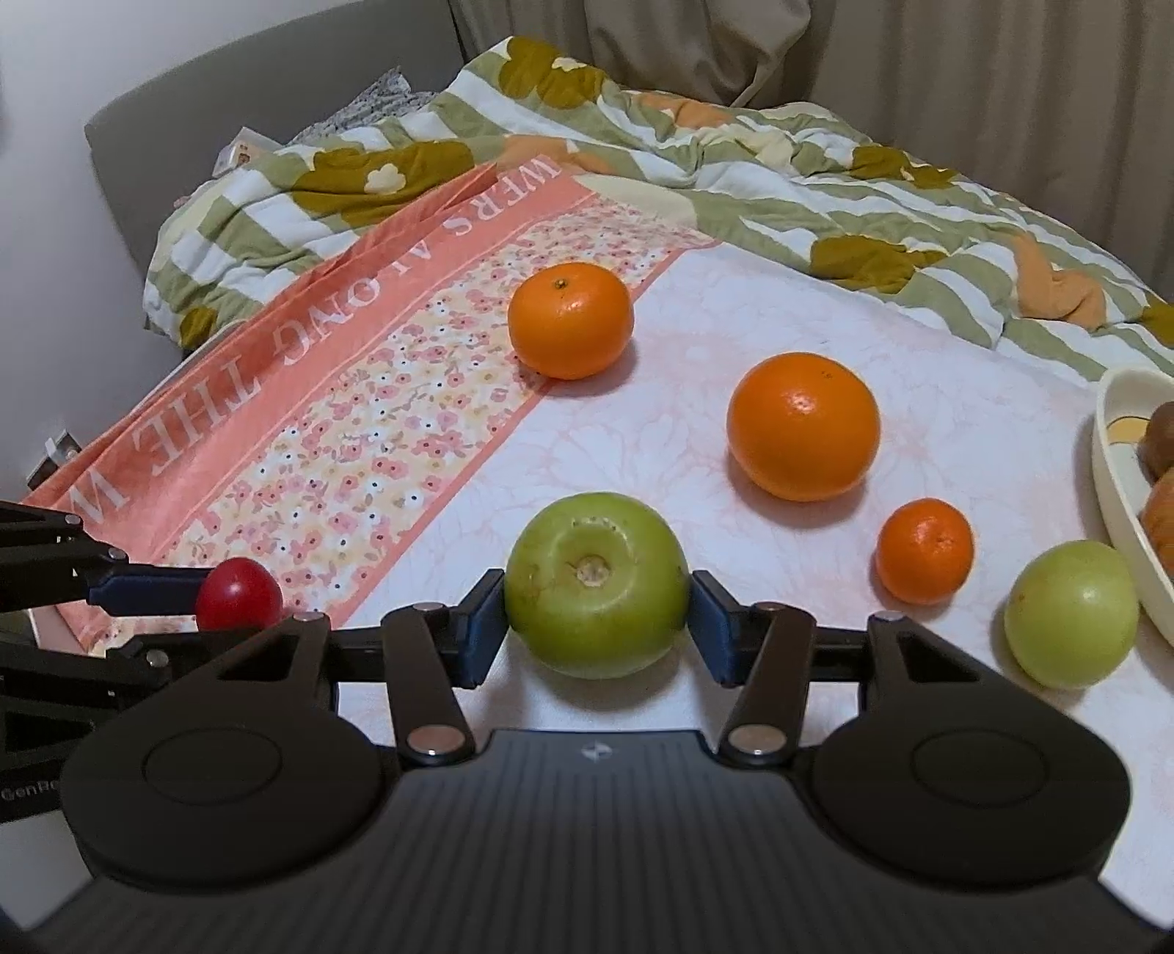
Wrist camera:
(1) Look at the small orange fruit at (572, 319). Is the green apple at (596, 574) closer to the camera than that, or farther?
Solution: closer
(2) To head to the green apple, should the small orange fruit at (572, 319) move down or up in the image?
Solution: down
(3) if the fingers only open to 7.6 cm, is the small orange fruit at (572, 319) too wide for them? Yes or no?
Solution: no
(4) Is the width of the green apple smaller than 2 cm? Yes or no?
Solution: no
